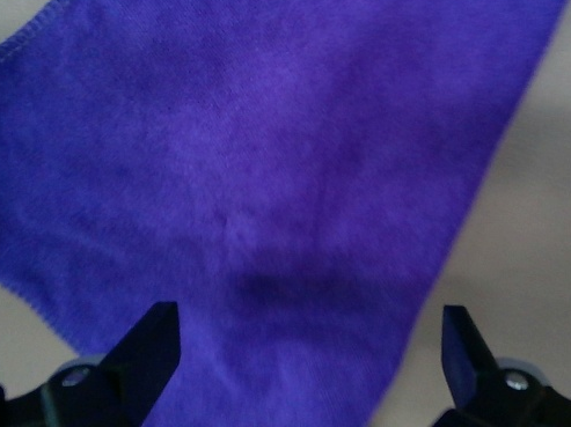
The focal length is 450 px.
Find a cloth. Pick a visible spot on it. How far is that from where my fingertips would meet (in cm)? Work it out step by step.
Where the fingertips would meet: at (315, 314), depth ≈ 16.4 cm
Cloth: at (244, 126), depth ≈ 17.8 cm
Forward = object depth - fingertip depth = 17.8 - 16.4 = 1.4 cm
Right of the fingertips ≈ -2.9 cm
Down from the fingertips ≈ -6.9 cm
Distance = √(forward² + right² + down²) = √(1.4² + (-2.9)² + (-6.9)²) = 7.6 cm
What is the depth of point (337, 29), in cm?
16.8
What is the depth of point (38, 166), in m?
0.188
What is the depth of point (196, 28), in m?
0.171
